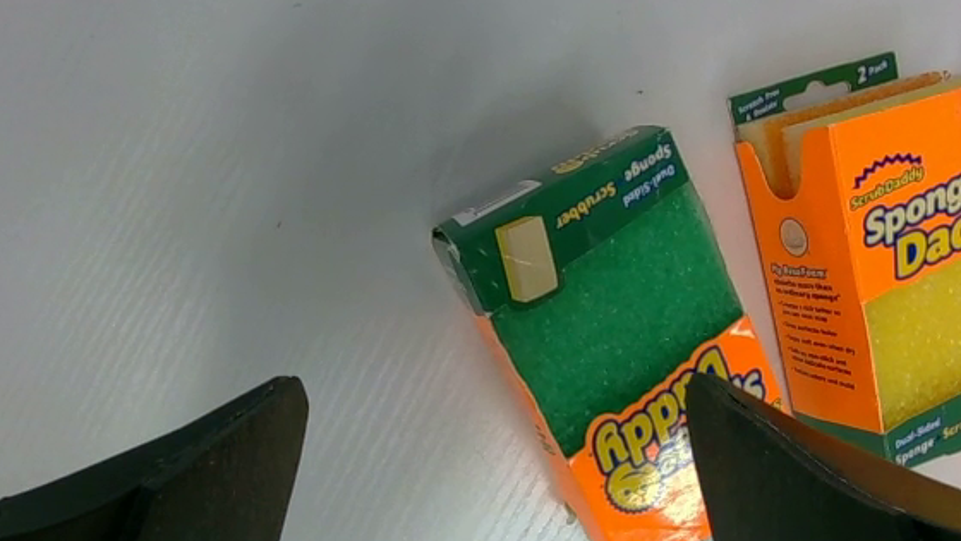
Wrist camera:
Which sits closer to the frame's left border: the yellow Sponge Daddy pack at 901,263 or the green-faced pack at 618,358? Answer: The green-faced pack
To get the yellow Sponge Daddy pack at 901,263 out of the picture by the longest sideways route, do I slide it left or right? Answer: Left
